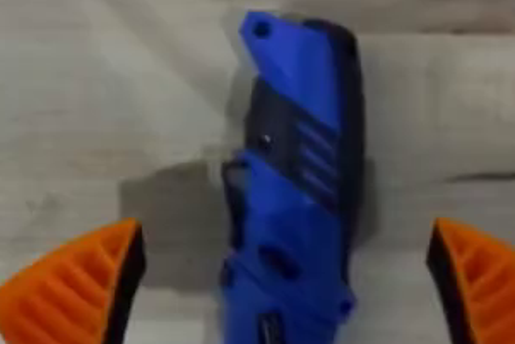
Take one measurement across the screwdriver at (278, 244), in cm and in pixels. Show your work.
Physical span ≈ 4.6 cm
Endpoints: (230, 240), (350, 250)
Apparent span = √((350 - 230)² + (250 - 240)²) = 120 px
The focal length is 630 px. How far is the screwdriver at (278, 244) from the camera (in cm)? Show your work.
Distance = focal length · physical span / apparent span = 630 · 4.6 / 120 = 24.1 cm
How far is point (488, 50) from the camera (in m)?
0.271
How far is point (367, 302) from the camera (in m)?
0.294
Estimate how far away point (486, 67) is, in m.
0.272
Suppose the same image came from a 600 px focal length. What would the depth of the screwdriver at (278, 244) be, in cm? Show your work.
Distance = focal length · physical span / apparent span = 600 · 4.6 / 120 = 23.0 cm
